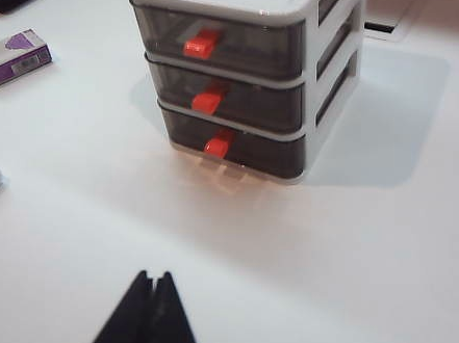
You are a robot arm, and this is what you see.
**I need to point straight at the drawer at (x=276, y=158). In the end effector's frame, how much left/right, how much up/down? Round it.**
right: 0.06 m; down: 0.15 m

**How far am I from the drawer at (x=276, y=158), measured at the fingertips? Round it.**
approximately 0.28 m

